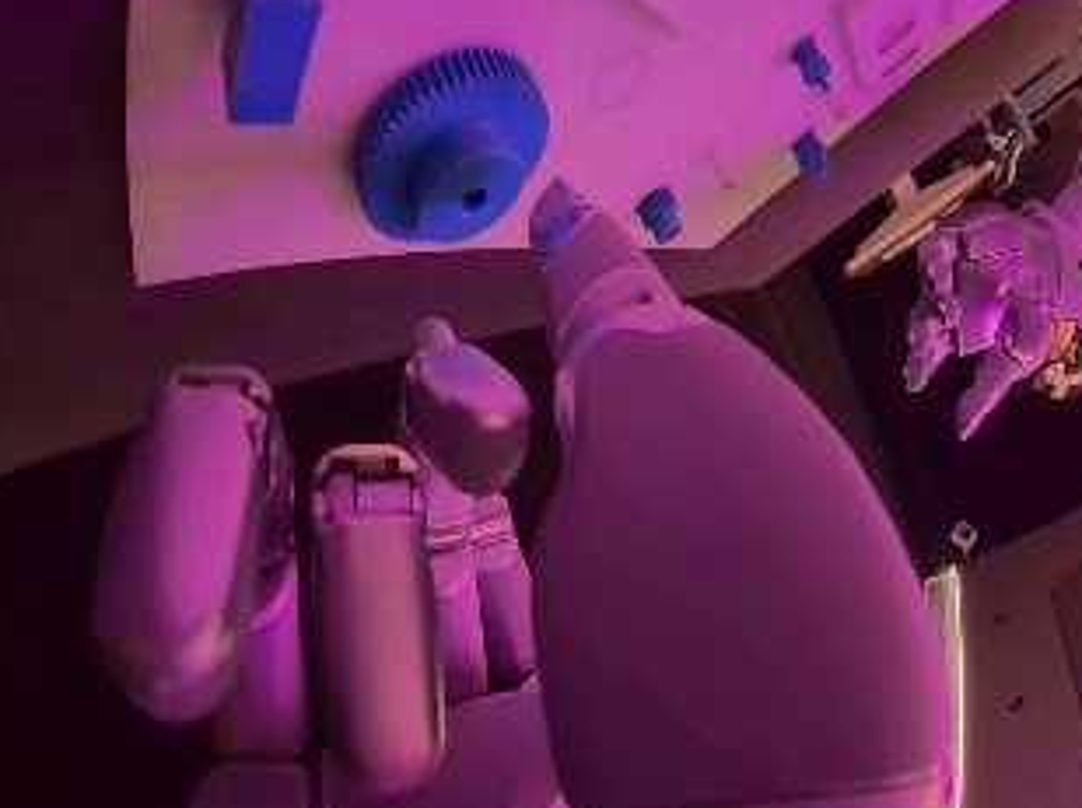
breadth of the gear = 1.8 inches
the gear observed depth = 4.6 inches
